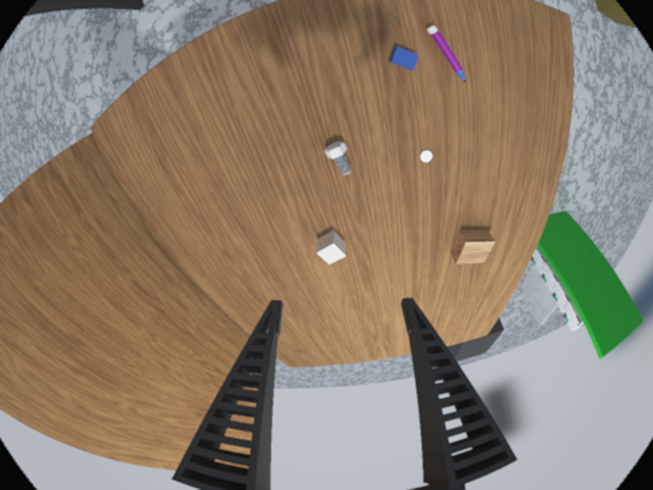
Along the approach axis, how far is the block at (403,58) ahead of the jaws (inches)?
=> Approximately 9.1 inches.
Relative to where the hand is now, is the marker at (446,51) left or right?
=> I'd say right.
How far is the coin at (425,155) displaced sideways from the gripper fingers (inches)?
=> 5.5 inches to the right, more or less.
How far ahead of the fingertips is the bolt at (338,153), measured along the gripper's pointing direction (inches)?
=> 8.8 inches from the fingertips.
left or right of the jaws: the block at (403,58)
=> Right for the block at (403,58).
From the wrist camera, does the block at (471,246) show up left or right of the gripper?
=> Going by the photo, right.
